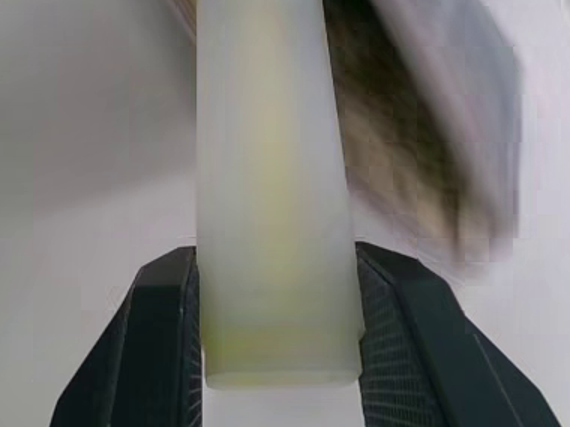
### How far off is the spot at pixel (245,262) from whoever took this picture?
8.9 cm

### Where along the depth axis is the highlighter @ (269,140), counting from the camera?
9.7 cm

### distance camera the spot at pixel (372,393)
8.2 cm

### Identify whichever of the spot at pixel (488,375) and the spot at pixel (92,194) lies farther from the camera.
The spot at pixel (92,194)

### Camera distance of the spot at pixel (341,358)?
8.5 cm

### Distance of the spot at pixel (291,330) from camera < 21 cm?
Yes

